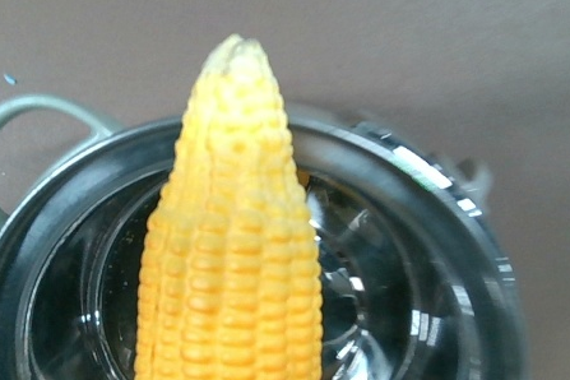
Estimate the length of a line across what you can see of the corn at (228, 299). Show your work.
True size: about 4.4 cm
Edge pixels: (138, 299), (321, 299)
Size in the image = 321 - 138 = 183 px
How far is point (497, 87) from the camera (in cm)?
29.1
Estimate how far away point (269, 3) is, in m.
0.286
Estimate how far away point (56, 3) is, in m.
0.293
